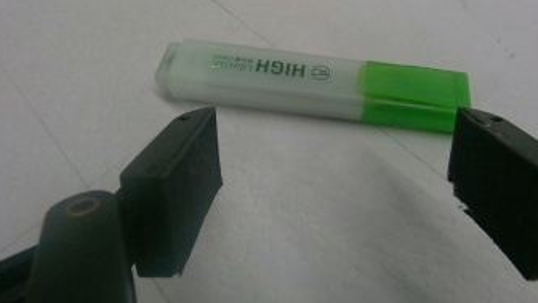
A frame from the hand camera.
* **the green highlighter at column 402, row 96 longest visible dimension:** 12 cm.
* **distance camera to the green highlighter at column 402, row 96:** 13 cm.
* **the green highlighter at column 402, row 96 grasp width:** 2 cm.
